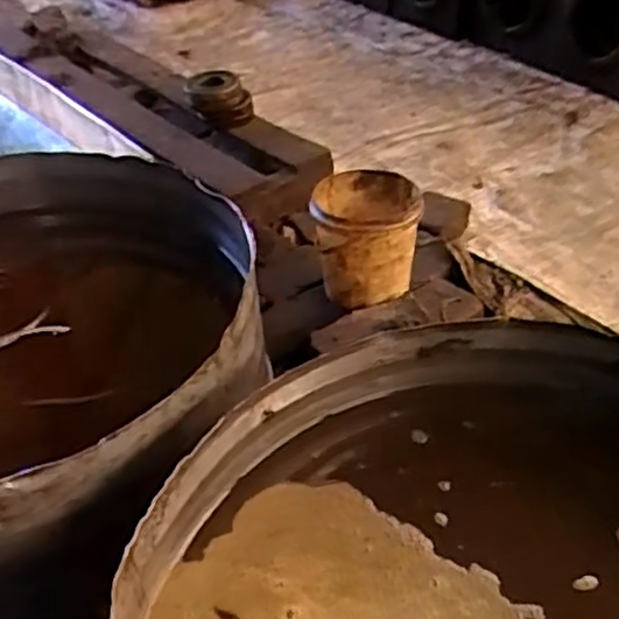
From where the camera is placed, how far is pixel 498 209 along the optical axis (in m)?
1.26

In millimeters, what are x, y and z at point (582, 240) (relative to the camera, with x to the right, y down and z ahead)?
(438, -110, 1203)

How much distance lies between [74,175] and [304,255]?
0.39 metres

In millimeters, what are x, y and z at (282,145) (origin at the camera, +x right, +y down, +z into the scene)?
(-47, -292, 1355)

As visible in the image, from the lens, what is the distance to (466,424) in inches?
25.00

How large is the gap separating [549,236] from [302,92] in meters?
0.60

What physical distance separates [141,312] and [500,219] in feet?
1.97

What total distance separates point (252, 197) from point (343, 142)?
0.31m

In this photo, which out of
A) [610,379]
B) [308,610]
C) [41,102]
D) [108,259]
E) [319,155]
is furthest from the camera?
[41,102]

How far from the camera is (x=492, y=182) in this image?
1324mm

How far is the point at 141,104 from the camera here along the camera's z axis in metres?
1.47

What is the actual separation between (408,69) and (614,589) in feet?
3.99

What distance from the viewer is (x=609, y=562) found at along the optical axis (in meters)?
0.53

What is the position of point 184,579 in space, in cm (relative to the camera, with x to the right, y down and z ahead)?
(-9.0, 19.5, 54.2)

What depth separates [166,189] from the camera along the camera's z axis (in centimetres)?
89.8

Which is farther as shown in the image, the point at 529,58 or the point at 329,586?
the point at 529,58

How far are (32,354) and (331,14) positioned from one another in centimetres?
100.3

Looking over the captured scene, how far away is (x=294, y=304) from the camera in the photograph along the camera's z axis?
43.86 inches

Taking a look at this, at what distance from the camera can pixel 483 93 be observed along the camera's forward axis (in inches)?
58.08

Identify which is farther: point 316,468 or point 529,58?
point 529,58

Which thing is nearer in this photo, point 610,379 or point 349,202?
point 610,379

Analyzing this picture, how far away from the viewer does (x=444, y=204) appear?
122.6cm

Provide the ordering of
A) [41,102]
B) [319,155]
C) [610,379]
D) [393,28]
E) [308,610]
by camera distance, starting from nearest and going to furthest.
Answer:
[308,610] → [610,379] → [319,155] → [41,102] → [393,28]
